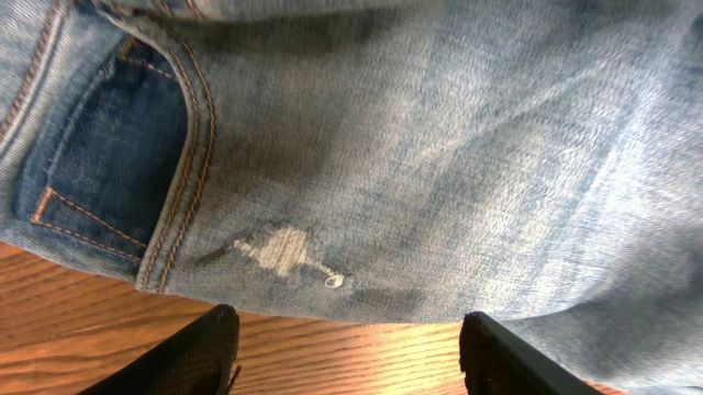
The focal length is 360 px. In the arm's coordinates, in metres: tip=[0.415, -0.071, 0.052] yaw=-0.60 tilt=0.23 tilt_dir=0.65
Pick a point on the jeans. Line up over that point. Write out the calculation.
Jeans: at (367, 160)
Spot straight below the gripper: (340, 244)
Gap right in the picture ~ 0.010 m
Gap up in the picture ~ 0.036 m
Picture right, in the arm's axes = (cos(yaw), sin(yaw)) = (cos(-0.60), sin(-0.60)) = (0.825, -0.565)
Picture up, in the arm's axes = (-sin(yaw), cos(yaw)) = (0.565, 0.825)
Move = gap right * picture right + gap up * picture up = 0.010 * (0.825, -0.565) + 0.036 * (0.565, 0.825) = (0.029, 0.024) m
Target = tip + move = (0.415, -0.071) + (0.029, 0.024) = (0.444, -0.047) m
Distance to move = sqrt(0.029**2 + 0.024**2) = 0.038 m
Already lined up (within 0.02 m)? 0.038 >= 0.02, so no
